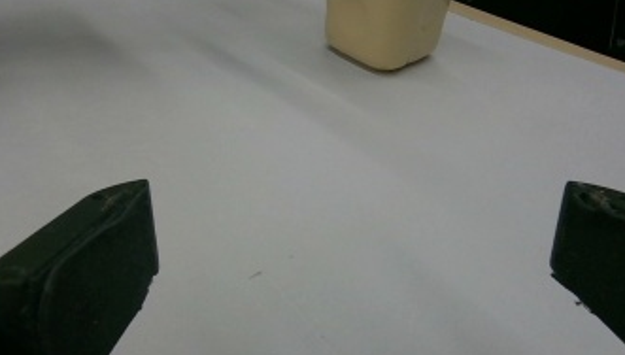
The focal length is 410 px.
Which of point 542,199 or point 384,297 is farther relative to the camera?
point 542,199

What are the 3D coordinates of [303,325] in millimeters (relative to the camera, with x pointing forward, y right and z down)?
(171, -4, 61)

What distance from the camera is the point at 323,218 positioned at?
21.7 centimetres

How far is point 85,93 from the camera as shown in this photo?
296 millimetres

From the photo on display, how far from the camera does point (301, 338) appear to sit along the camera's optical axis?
0.547 ft

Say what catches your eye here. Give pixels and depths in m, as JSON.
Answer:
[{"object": "cup", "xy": [391, 0], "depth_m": 0.297}]

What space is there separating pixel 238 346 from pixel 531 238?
0.156 meters

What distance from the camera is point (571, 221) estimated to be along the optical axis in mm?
82

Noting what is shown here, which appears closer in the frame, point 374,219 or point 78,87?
point 374,219

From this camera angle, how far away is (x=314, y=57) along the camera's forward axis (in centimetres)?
35.6

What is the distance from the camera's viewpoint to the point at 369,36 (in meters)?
0.321

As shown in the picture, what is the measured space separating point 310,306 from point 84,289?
0.125 meters

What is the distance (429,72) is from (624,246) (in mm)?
297

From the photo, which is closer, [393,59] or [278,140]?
[278,140]

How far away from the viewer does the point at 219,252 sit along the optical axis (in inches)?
7.76

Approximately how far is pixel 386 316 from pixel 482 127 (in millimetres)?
172

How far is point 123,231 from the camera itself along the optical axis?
0.075m

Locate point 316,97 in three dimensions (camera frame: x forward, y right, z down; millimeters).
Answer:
(308, 3, -60)
